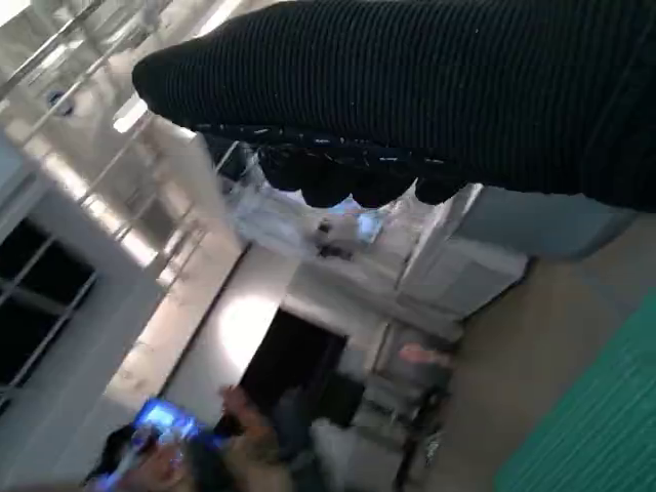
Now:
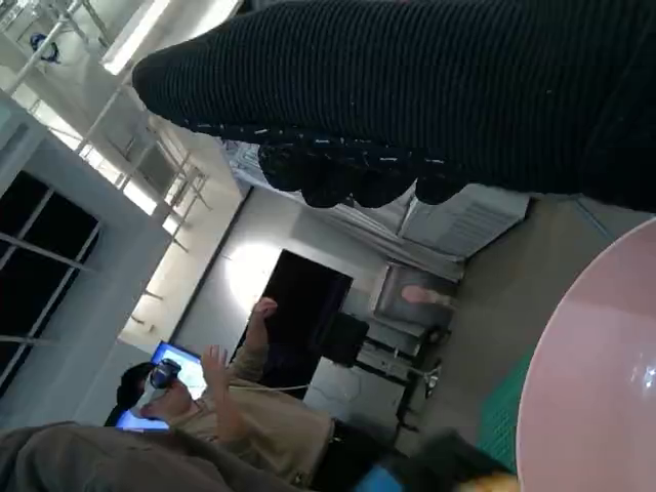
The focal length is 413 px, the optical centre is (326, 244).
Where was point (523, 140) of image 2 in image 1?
on the gripper
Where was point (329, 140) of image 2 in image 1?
on the gripper
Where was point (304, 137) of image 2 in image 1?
on the gripper
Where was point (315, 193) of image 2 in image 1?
on the gripper
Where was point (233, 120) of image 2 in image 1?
on the gripper
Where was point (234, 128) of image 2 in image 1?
on the gripper
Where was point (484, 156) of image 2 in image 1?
on the gripper
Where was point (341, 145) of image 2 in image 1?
on the gripper
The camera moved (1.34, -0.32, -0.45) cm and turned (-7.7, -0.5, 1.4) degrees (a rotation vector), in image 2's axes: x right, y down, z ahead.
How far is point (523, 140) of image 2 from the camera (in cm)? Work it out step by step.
Match in image 1: it moves with the camera, so can't triangulate
Depth ≈ 6.1 cm
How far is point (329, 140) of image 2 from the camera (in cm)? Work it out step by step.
Match in image 1: it moves with the camera, so can't triangulate
Depth ≈ 7.4 cm
